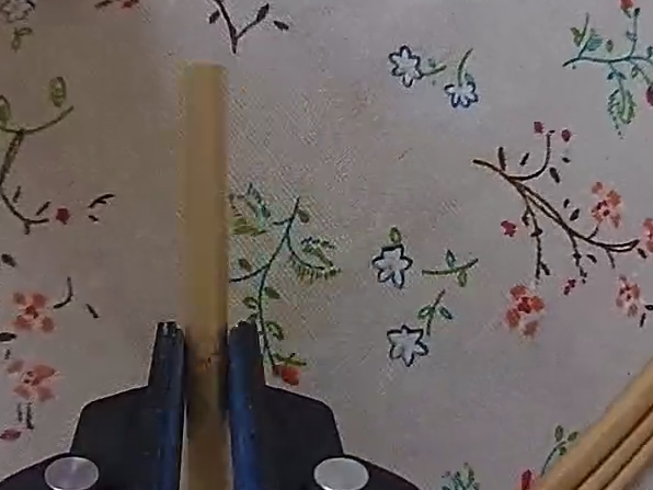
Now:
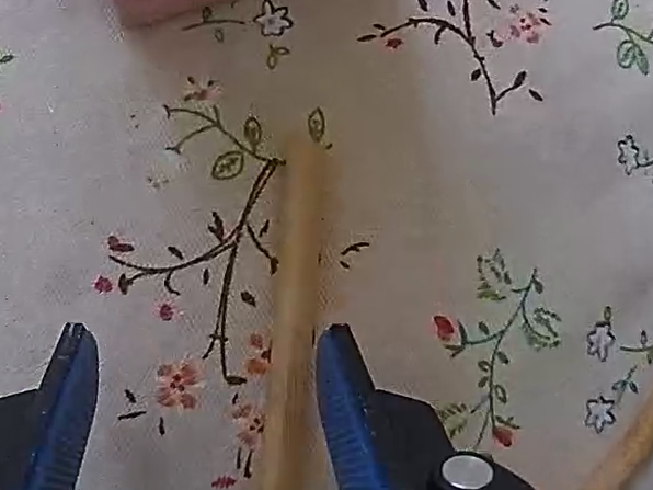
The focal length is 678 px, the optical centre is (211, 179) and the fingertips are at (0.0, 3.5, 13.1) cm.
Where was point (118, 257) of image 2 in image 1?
out of view
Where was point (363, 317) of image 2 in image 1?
[115, 267]
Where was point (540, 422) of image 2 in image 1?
[331, 357]
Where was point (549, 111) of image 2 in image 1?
[298, 38]
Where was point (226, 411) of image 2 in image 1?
[1, 367]
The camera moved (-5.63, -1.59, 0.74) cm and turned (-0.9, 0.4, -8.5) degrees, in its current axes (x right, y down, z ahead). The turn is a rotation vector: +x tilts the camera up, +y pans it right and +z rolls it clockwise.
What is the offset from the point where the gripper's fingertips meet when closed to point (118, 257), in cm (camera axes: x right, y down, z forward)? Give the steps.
Same point in image 1: out of view, so can't triangulate
Estimated depth ≈ 14.0 cm
Right of the camera = (x - centre x) × depth / focal length = (118 - 211) × 14.0 / 678 = -1.9 cm
Down from the camera = (y - centre y) × depth / focal length = (257 - 179) × 14.0 / 678 = 1.6 cm
From the fingertips = (right, down, depth) - fingertips = (-1.9, 1.6, 14.0) - (0.0, 3.5, 13.1) = (-1.9, -1.9, 0.9) cm
Would closing now pinch that exact spot? maybe
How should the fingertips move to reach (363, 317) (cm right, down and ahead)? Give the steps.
Same point in image 1: (115, 267)
Lens distortion: small
Corrected for the turn = (115, 267) rotated by (0.9, -0.4, 8.5) degrees = (99, 241)
Shift in x = 99 - 363 = -264 px
Pixels from centre = 99 - 211 = -112 px
Depth = (focal length × move right - pixels from centre × move ahead) / shift = (678 × (-5.63) - (-112) × 0.74) / (-264) = (-3817.14 - (-82.88)) / (-264) = -3734.26 / (-264) = 14.1 cm
Right of the camera ≈ 3.3 cm
Down from the camera ≈ 3.0 cm
From the fingertips = (right, down, depth) - fingertips = (3.3, 3.0, 14.1) - (0.0, 3.5, 13.1) = (3.3, -0.5, 1.0) cm
Would closing now pinch that exact spot? maybe
